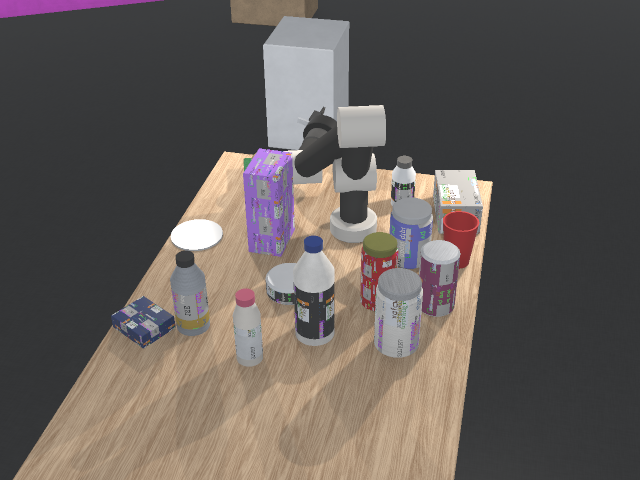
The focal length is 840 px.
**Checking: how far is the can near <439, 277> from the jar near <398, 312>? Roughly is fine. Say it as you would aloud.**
Thirteen centimetres

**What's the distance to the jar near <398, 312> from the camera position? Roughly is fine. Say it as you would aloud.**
One hundred thirty-one centimetres

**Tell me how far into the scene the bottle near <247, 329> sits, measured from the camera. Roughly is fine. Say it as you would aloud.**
One hundred thirty-two centimetres

